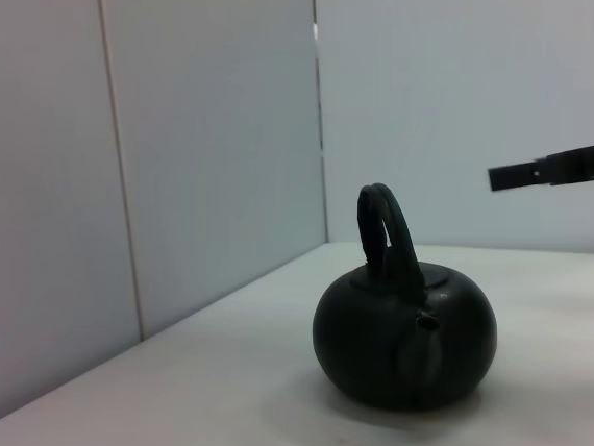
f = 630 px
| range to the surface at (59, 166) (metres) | 0.525 |
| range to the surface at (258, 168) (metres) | 0.782 |
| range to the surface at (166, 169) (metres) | 0.637 |
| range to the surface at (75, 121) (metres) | 0.536 |
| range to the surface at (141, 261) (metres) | 0.615 |
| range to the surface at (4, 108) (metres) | 0.479 |
